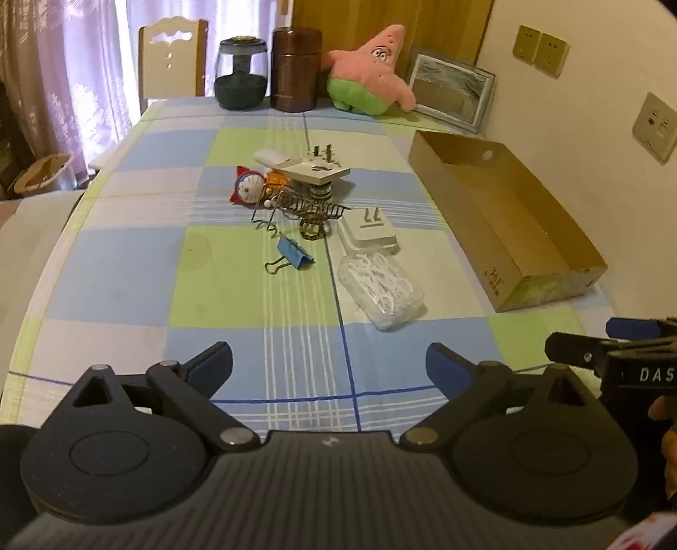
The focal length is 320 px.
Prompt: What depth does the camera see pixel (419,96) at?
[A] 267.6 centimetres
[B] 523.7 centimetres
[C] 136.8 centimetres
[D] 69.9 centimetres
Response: D

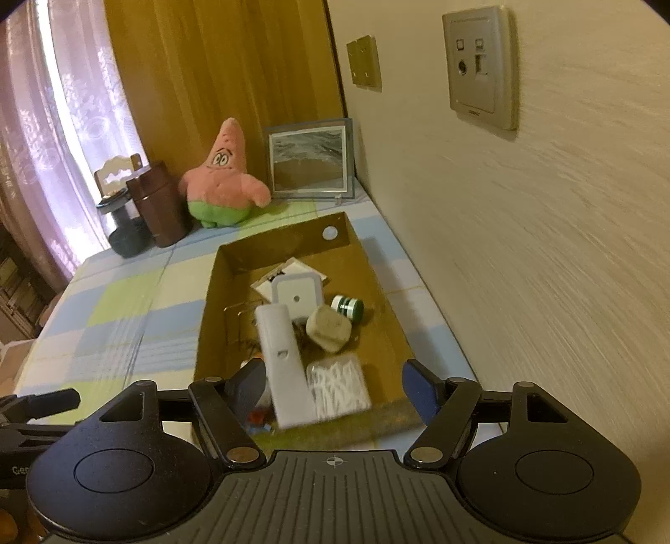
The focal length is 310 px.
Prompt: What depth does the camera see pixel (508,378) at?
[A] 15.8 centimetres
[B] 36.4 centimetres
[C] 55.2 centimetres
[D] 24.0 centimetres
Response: D

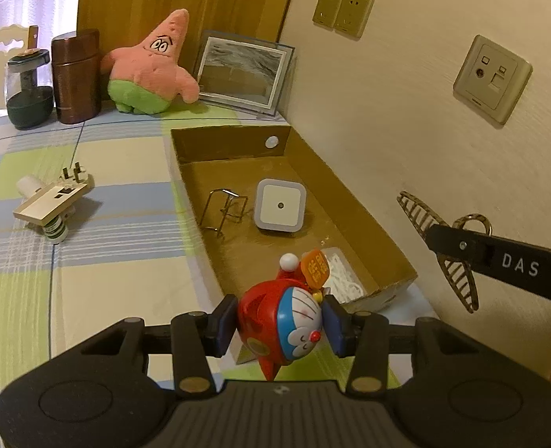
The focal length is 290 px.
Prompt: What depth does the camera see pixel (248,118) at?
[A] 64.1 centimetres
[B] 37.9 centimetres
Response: A

